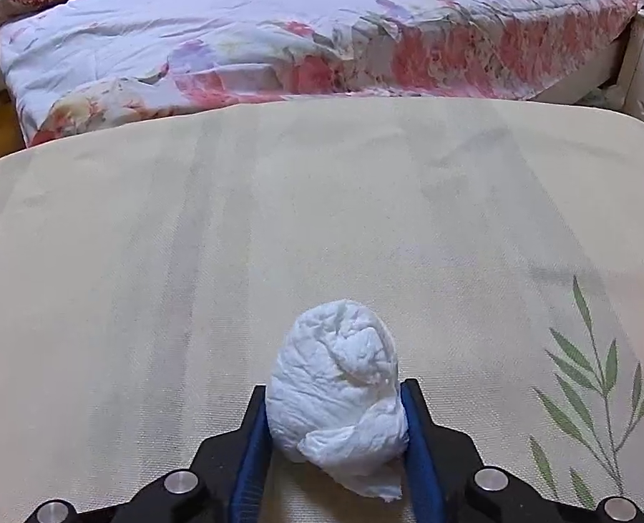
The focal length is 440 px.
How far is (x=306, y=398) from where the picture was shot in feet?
0.32

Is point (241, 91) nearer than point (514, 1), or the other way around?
point (241, 91)

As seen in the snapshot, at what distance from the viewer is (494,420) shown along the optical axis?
0.12 m

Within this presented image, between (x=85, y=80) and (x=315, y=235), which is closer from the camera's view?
(x=315, y=235)

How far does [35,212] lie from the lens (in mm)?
193

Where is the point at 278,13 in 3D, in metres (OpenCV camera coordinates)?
(-0.049, -0.276, 0.431)

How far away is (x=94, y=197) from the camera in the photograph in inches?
7.74

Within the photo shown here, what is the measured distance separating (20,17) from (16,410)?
109.2 cm

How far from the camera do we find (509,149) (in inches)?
8.32

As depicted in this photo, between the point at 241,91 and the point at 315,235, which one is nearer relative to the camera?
the point at 315,235

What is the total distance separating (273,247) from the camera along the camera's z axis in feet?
0.55

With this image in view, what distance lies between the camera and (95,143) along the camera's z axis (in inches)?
9.01

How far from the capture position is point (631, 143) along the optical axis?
8.82 inches

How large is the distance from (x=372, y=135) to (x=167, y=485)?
19.0 centimetres

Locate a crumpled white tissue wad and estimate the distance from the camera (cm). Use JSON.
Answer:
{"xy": [340, 396], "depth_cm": 9.5}

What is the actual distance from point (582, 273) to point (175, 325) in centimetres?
15.7

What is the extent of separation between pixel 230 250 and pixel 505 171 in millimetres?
134

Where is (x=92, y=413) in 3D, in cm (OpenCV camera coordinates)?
(-7.5, 4.8, 12.2)
